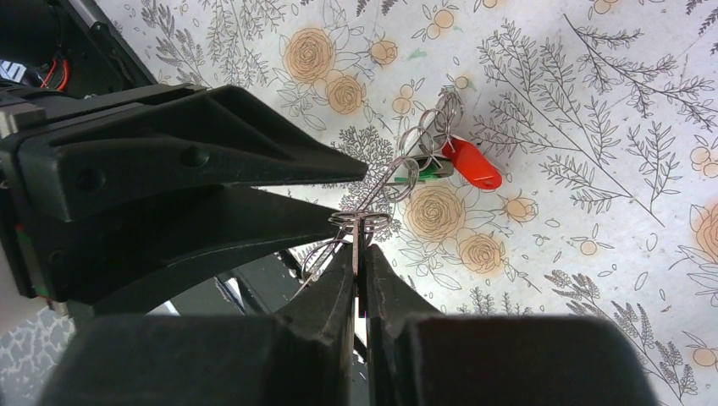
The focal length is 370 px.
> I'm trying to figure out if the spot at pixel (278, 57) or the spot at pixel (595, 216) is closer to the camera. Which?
spot at pixel (595, 216)
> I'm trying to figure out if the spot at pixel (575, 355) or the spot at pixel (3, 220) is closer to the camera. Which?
spot at pixel (575, 355)
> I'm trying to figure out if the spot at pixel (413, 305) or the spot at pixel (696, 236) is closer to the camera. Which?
spot at pixel (413, 305)
